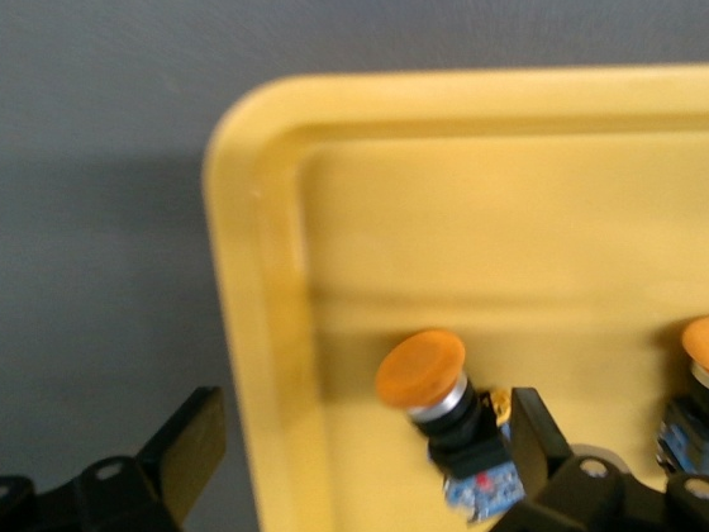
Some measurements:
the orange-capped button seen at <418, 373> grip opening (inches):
1.6
